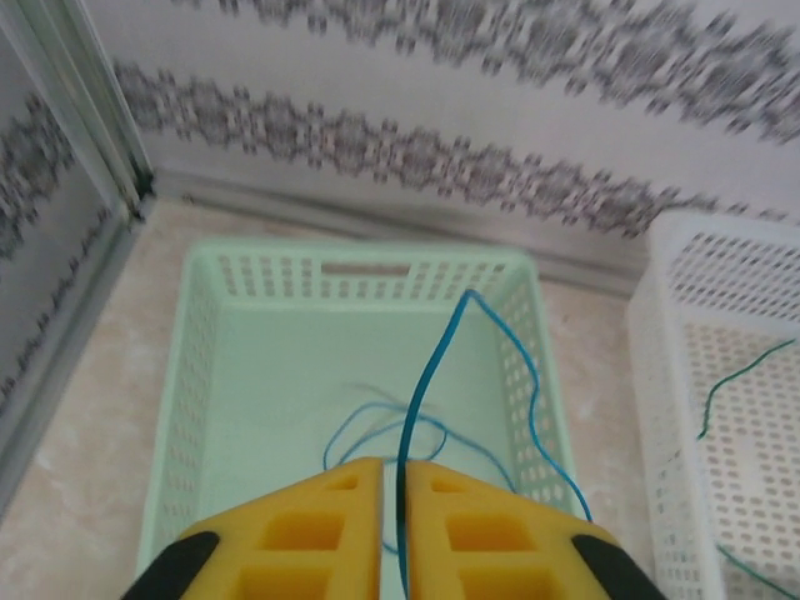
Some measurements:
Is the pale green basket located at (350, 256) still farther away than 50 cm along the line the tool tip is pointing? no
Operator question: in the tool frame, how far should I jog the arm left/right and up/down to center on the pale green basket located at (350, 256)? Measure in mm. 33 mm left; 56 mm down
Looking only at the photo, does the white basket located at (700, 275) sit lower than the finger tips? no
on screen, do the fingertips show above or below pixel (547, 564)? above
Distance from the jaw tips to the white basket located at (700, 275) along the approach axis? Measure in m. 0.331 m
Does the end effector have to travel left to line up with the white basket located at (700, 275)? no
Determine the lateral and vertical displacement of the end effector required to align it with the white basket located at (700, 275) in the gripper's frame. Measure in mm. 270 mm right; 95 mm down
